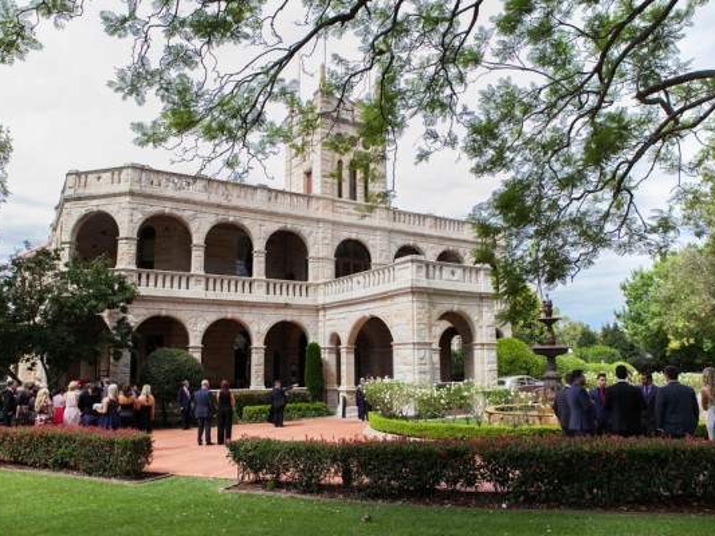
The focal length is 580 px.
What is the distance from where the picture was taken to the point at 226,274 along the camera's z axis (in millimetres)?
25447

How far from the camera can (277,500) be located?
25.2 feet

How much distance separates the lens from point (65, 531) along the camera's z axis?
6.22 metres

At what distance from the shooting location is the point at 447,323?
27.0m

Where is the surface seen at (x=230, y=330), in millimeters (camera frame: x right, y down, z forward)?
(-5485, 2681, 24846)

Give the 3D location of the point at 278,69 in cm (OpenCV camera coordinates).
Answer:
(-95, -238, 691)

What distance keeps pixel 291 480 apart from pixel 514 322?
410 centimetres

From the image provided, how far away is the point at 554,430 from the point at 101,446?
866cm

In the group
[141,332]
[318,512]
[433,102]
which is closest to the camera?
[318,512]

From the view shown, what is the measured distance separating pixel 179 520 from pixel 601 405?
679 centimetres

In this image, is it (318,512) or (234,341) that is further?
(234,341)

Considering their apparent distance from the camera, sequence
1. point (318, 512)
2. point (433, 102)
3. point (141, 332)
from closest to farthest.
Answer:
1. point (318, 512)
2. point (433, 102)
3. point (141, 332)

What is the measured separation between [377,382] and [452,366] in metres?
12.7

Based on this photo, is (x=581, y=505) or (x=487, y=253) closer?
(x=581, y=505)

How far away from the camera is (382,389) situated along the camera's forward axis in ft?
52.3

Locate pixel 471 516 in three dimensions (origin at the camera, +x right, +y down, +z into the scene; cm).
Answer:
(131, 287, 673)

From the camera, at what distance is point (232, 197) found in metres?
23.2

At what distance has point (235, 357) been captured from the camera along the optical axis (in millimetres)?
25365

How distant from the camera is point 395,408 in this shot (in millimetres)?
15399

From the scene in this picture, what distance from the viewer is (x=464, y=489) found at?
26.1 ft

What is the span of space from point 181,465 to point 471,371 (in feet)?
38.8

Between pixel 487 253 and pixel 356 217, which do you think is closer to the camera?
pixel 487 253

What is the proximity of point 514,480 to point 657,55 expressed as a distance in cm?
642
